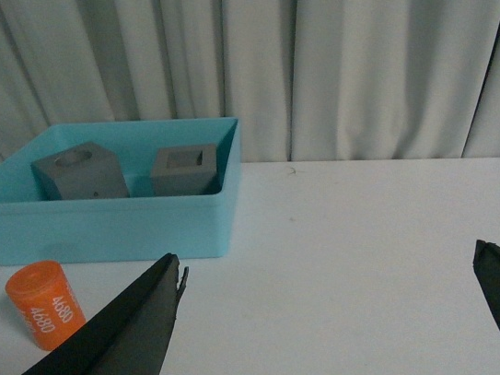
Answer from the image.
[request] In the direction the gripper is pointing, how far off is the blue box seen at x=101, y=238?
[reply] 27 centimetres.
[request] Depth reading at the orange cylinder?
[reply] 33 centimetres.
[request] left or right of the gripper, the blue box?
[reply] Left.
